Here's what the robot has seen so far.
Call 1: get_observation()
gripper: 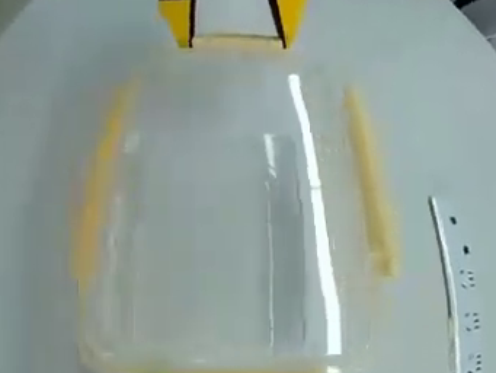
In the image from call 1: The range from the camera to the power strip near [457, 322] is 21.6 centimeters.
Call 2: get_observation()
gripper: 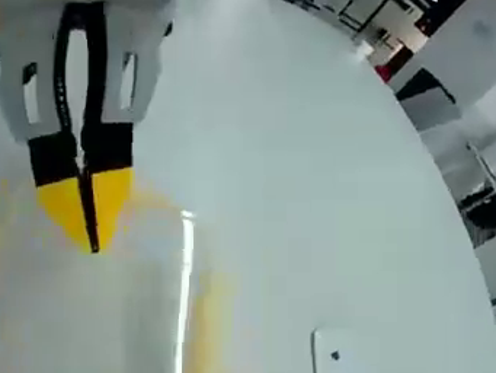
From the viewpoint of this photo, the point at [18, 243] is 19.6 centimeters away.
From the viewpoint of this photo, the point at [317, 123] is 56.1 centimeters away.
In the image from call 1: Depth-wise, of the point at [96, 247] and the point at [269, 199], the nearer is the point at [96, 247].
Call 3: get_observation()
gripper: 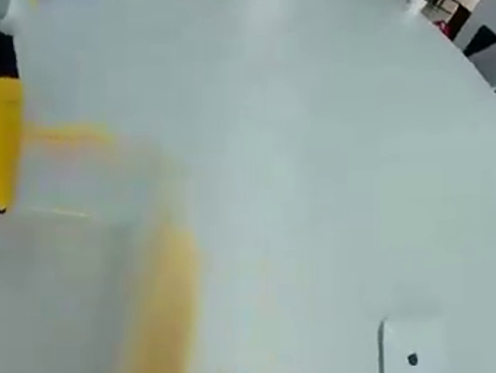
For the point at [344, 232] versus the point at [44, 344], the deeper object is the point at [344, 232].
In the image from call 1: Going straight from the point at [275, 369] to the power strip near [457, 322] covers 18.2 centimeters.
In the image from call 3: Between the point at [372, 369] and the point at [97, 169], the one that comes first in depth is the point at [372, 369].
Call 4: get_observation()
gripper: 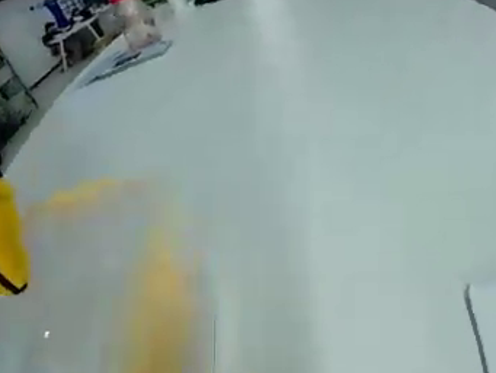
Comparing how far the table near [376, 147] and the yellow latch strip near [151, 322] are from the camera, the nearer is the yellow latch strip.
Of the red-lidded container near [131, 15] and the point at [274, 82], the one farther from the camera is the red-lidded container near [131, 15].
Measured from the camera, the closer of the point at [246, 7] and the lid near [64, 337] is the lid near [64, 337].
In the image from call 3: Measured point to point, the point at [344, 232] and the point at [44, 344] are 21.6 centimeters apart.
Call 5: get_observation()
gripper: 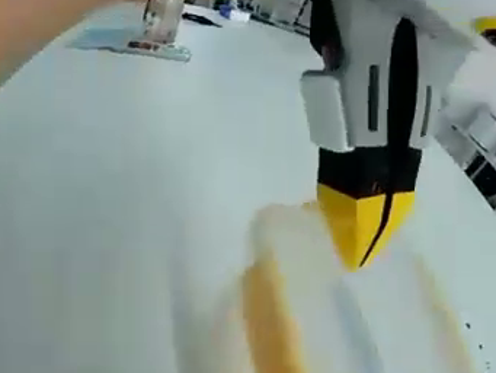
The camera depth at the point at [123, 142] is 30.1 centimeters.
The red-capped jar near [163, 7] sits 54.6 centimeters from the camera.
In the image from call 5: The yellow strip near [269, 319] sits 20.0 centimeters from the camera.
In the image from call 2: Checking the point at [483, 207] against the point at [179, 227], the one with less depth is the point at [179, 227].
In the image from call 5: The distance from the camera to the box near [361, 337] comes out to 21.5 centimeters.
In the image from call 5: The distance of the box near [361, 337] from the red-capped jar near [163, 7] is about 65.1 centimeters.
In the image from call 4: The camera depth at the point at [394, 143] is 22.4 centimeters.
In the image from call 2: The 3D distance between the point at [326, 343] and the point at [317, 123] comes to 40.2 centimeters.
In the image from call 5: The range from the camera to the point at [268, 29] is 138.5 centimeters.
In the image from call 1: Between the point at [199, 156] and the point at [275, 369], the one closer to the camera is the point at [275, 369].
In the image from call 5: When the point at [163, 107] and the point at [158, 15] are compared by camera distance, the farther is the point at [158, 15].
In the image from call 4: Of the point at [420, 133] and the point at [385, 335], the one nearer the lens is the point at [385, 335].
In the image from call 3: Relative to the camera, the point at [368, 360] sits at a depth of 16.4 centimeters.
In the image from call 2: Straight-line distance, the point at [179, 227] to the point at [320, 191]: 22.0 centimeters.
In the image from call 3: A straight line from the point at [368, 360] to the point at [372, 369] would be 0.6 centimeters long.
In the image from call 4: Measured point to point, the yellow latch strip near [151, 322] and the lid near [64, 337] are 7.4 centimeters apart.
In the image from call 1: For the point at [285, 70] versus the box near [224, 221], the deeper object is the point at [285, 70].
